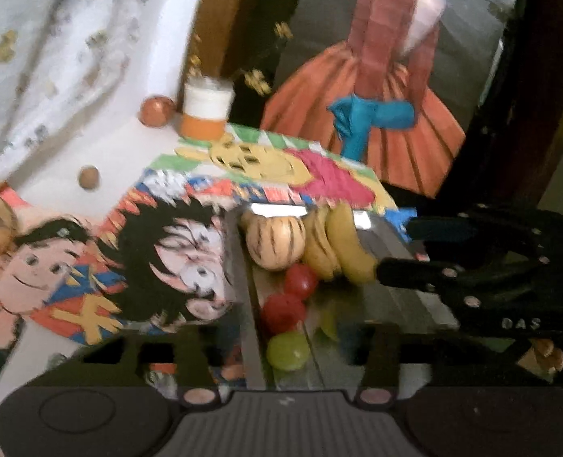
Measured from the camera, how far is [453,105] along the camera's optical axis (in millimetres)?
722

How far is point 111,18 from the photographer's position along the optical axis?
0.262 m

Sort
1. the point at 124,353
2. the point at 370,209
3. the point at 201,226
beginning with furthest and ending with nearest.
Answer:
the point at 370,209, the point at 201,226, the point at 124,353

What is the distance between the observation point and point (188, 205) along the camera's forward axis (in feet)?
1.036

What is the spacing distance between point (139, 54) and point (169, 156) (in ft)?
0.751

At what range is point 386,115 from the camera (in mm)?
756

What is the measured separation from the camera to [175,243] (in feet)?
0.845

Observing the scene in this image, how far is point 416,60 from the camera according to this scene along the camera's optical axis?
0.661 m

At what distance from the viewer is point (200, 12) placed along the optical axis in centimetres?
44.4

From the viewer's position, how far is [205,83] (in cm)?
44.5

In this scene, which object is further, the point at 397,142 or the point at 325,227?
the point at 397,142

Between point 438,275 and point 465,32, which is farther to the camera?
point 465,32

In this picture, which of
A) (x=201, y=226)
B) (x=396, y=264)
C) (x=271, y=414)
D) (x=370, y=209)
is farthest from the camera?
(x=370, y=209)

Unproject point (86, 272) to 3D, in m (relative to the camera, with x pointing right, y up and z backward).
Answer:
(-0.152, -0.033, -0.196)

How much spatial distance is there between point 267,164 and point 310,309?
11.57 inches

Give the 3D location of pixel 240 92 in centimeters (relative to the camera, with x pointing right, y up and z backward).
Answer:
(-11.0, 35.9, -73.5)

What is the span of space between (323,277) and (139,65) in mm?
491

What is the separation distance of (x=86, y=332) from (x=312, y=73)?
74.7cm

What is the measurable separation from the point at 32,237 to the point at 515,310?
35.3 cm

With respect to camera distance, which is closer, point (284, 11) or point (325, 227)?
point (325, 227)

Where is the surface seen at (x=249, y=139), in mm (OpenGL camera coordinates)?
(-59, 164, -538)

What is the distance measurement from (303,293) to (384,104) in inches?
27.23

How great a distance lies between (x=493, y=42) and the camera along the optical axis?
59.7 cm
